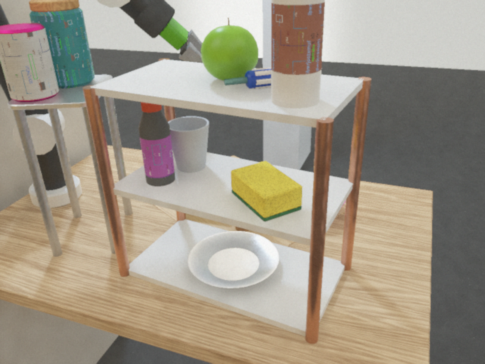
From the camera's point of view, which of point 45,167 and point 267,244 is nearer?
point 267,244

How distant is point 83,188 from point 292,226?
0.662 m

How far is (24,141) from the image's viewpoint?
0.739m

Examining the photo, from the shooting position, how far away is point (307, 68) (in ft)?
1.684

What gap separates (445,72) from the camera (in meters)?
4.572

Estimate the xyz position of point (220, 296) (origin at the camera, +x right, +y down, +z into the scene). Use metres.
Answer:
(-0.036, 0.184, 0.725)

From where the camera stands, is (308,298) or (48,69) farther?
(48,69)

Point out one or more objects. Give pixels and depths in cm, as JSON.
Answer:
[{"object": "plate", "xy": [233, 259], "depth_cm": 80.1}, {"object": "bottle", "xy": [156, 145], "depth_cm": 68.3}]

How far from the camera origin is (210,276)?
2.476 ft

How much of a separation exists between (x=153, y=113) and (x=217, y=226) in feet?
1.077

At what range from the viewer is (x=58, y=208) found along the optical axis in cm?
100.8

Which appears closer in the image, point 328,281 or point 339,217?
point 328,281

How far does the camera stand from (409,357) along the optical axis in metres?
0.623

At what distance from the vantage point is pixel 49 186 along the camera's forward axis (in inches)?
39.59

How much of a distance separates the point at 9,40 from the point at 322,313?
622 mm

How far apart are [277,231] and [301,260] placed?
22.3cm

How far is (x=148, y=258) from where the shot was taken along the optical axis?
2.679 ft

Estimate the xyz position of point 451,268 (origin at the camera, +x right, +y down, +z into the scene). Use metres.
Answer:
(0.871, 0.362, 1.877)
